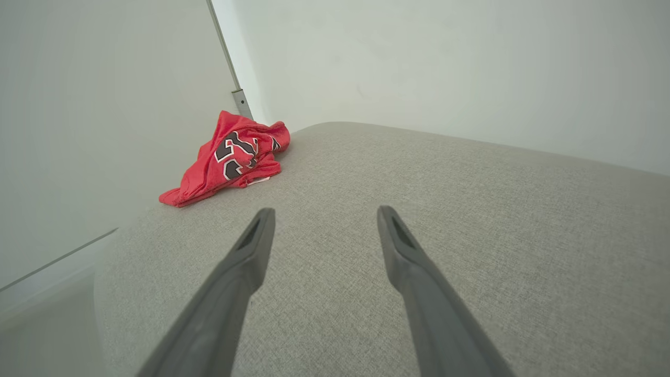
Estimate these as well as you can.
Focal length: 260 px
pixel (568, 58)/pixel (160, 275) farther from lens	pixel (568, 58)
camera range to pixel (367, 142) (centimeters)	39.9
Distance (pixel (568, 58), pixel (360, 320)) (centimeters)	48.3
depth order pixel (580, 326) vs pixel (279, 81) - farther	pixel (279, 81)
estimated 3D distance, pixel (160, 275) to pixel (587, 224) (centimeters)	38.8
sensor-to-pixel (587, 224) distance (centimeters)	18.7
